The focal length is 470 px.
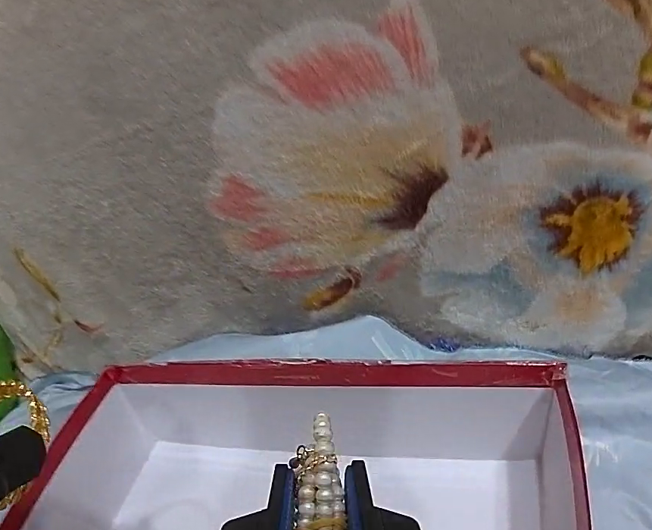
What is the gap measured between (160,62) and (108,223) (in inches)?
5.85

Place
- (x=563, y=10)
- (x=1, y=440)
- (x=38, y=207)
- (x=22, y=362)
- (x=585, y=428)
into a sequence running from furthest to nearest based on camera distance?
(x=22, y=362)
(x=38, y=207)
(x=585, y=428)
(x=563, y=10)
(x=1, y=440)

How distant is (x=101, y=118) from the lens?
29.5cm

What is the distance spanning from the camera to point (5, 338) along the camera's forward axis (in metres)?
0.503

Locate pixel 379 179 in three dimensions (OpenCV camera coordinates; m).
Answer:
(0.033, -0.055, 0.292)

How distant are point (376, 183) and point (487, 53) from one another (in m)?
0.108

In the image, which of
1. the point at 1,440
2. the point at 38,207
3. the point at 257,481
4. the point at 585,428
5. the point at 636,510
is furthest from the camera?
the point at 38,207

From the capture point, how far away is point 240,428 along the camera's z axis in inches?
12.94

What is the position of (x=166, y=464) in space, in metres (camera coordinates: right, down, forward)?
(-0.133, 0.159, 0.345)

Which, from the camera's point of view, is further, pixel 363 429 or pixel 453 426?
pixel 363 429

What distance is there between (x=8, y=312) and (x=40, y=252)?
14.1 centimetres

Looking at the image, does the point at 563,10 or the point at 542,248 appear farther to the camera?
the point at 542,248

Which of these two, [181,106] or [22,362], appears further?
[22,362]

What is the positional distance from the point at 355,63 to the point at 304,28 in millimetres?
35

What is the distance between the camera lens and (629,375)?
28.1 cm

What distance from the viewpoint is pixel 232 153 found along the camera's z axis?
11.74 inches

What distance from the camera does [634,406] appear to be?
0.858 feet

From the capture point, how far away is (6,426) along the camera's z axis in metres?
0.440

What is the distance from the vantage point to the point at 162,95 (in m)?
0.278

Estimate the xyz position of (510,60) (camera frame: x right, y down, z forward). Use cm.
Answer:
(9.8, -11.7, 22.8)

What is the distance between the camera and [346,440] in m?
0.307

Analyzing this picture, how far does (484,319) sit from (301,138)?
18.9 cm

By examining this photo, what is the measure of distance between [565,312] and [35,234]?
449 mm
